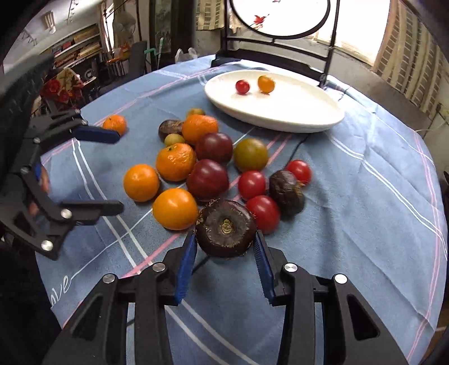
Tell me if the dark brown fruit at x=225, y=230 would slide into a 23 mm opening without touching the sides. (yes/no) no
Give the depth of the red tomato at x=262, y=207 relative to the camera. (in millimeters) roughly 135 mm
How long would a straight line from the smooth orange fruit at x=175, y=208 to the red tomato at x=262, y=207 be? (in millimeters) roughly 69 mm
